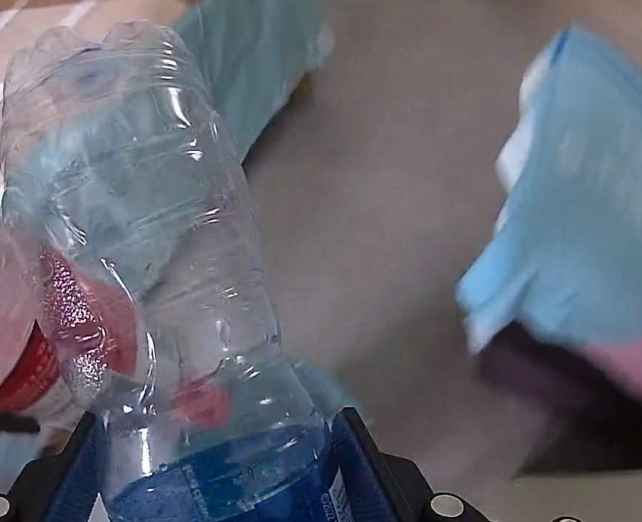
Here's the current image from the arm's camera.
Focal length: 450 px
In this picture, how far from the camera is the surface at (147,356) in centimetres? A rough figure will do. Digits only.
10

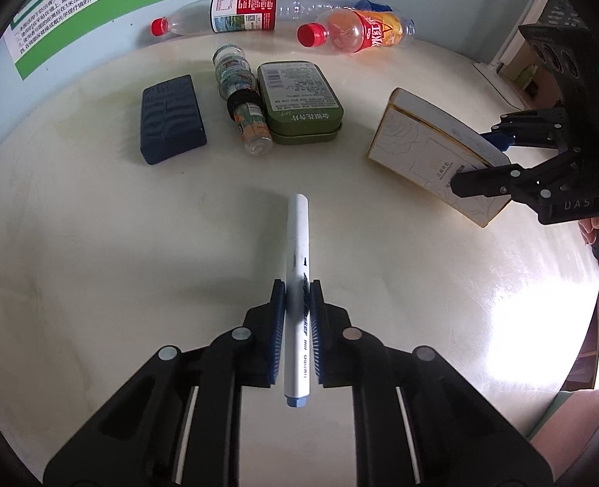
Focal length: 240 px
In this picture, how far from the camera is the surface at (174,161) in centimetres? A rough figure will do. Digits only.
15

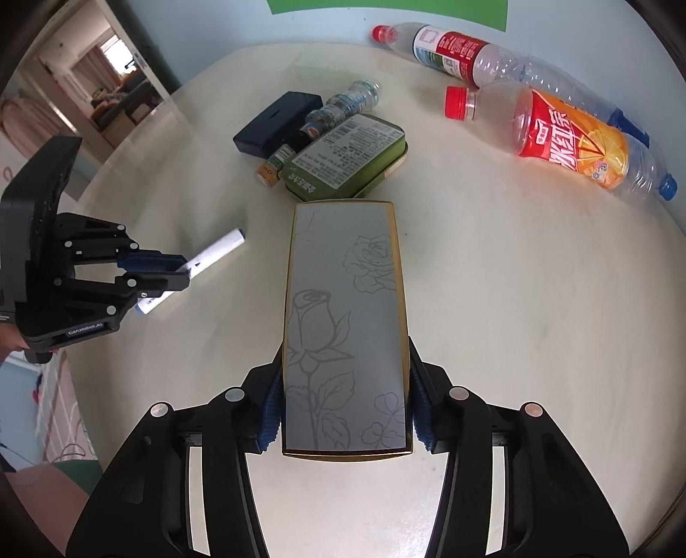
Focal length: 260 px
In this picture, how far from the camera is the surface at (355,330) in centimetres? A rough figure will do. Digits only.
10

